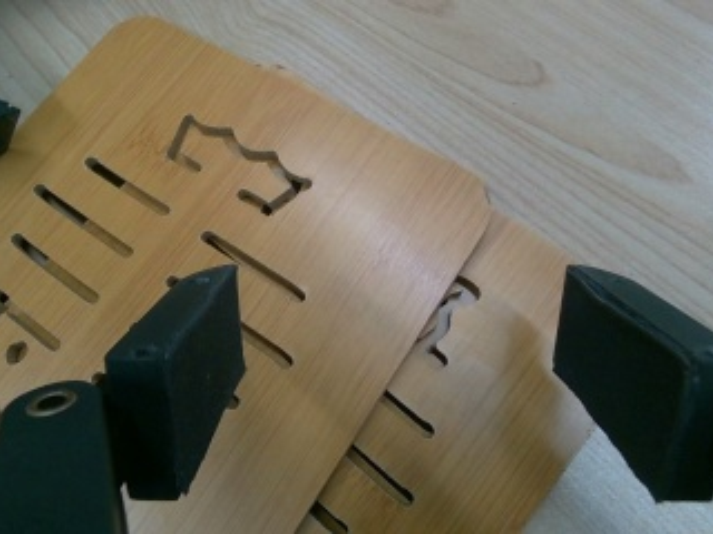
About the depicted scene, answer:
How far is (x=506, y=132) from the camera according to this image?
14.6 centimetres

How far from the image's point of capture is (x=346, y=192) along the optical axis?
13.5 centimetres

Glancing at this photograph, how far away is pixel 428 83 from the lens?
0.507 feet

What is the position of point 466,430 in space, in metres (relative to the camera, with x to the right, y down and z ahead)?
(0.026, 0.038, 0.113)

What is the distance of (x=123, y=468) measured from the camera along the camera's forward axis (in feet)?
0.217

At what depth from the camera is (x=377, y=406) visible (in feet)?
0.381

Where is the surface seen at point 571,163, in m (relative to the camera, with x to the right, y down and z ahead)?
(0.063, -0.030, 0.141)

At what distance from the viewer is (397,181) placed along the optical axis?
0.443 feet

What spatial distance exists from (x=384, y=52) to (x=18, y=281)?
0.131m

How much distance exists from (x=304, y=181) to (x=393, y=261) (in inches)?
1.40

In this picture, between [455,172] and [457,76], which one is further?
[457,76]

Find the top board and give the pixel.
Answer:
[357, 248]

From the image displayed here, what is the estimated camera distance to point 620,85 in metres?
0.148

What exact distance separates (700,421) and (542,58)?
0.415ft

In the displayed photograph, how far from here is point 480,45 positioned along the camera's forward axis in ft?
0.517

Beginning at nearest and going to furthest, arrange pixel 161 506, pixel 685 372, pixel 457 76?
pixel 685 372 → pixel 161 506 → pixel 457 76

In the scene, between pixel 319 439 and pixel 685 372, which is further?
pixel 319 439

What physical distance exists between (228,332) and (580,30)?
0.148m
